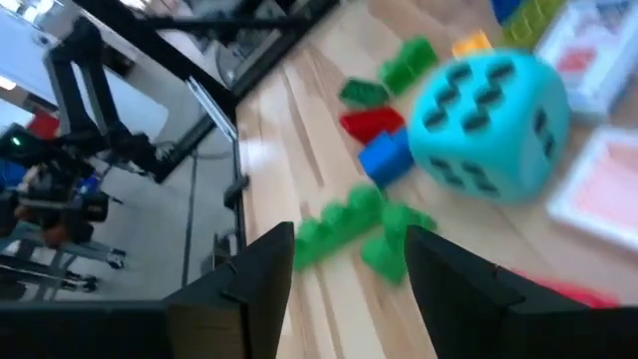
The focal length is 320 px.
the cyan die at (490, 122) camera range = 192 mm
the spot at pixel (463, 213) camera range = 262 mm
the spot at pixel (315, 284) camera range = 330 mm
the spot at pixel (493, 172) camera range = 201 mm
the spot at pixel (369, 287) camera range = 288 mm
